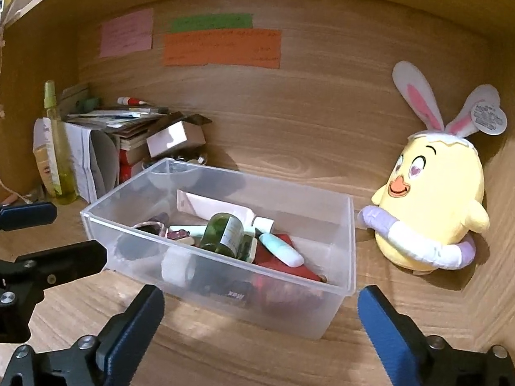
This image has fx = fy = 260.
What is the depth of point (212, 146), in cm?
43.1
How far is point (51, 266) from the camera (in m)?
0.089
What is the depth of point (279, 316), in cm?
20.4
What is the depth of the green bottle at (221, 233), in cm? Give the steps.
Physical size ≈ 3.9 cm
Endpoints: (206, 228), (241, 240)
Size in the image = √((241 - 206)² + (240 - 228)²) = 37 px
Distance = focal length · physical size / size in the image = 260 · 3.9 / 37 = 27.4 cm
